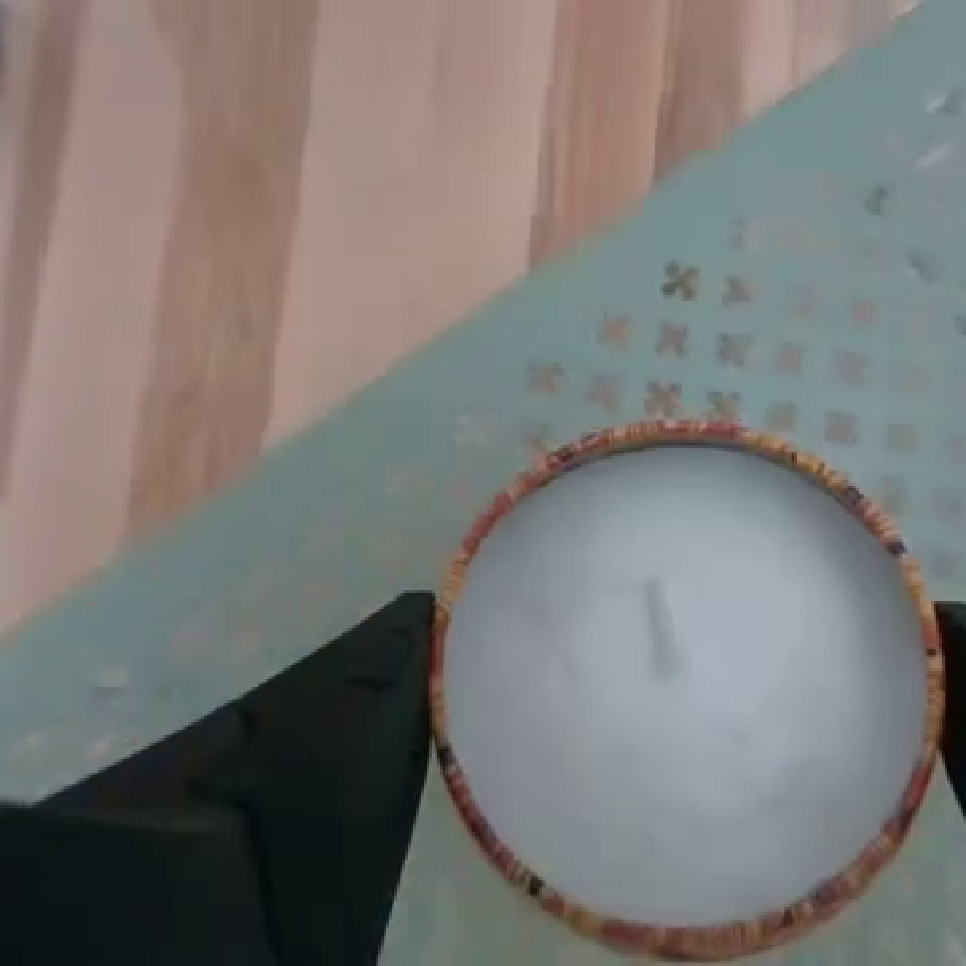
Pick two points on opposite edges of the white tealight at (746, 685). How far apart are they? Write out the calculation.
Real span ≈ 5.2 cm
Opposite edges: (446, 685), (924, 685)
Apparent span = 924 − 446 = 478 px
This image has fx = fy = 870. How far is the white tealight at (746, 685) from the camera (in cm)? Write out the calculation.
Depth = focal length × real span ÷ apparent span = 870 × 5.2 ÷ 478 = 9.5 cm
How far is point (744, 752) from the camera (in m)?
0.094
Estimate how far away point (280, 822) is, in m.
0.062
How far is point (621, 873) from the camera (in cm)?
8.9
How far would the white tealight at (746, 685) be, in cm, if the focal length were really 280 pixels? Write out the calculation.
Depth = focal length × real span ÷ apparent span = 280 × 5.2 ÷ 478 = 3.0 cm
